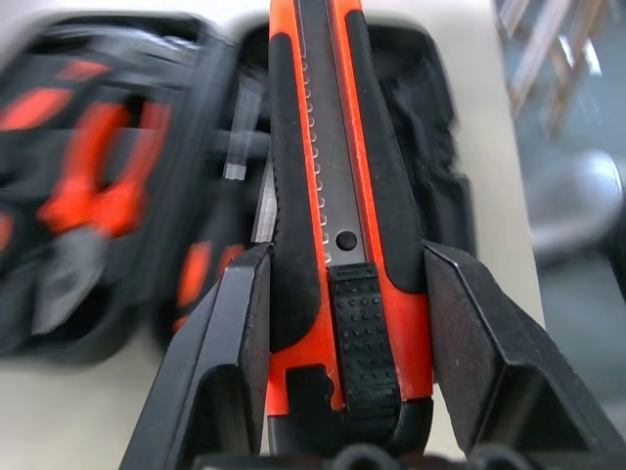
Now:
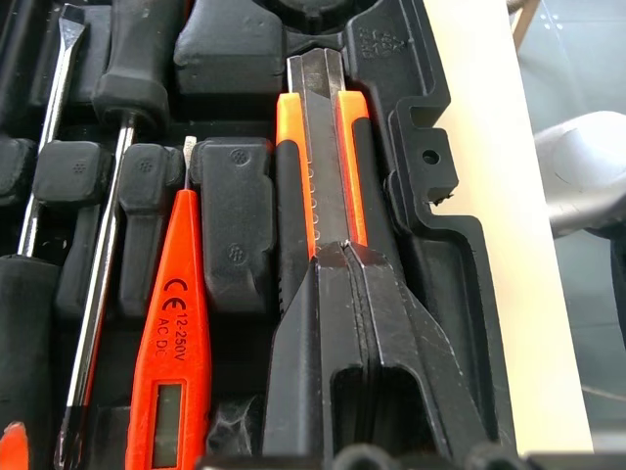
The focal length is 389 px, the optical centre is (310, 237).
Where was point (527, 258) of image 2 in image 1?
[510, 222]
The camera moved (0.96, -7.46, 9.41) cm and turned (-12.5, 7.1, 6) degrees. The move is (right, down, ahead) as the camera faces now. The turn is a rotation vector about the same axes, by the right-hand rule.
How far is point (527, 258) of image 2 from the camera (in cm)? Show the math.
Match in image 1: (510, 222)
Lens distortion: small
Corrected for the turn = (510, 222) rotated by (12.5, -7.1, -6) degrees = (452, 120)
Disparity in y = 120 - 258 = -138 px
Pixels from centre = 120 - 237 = -117 px
Depth = (focal length * move down - pixels from centre * move ahead) / disparity = (389 * (-7.46) - (-117) * 9.41) / (-138) = (-2901.94 - (-1100.97)) / (-138) = -1800.97 / (-138) = 13.1 cm
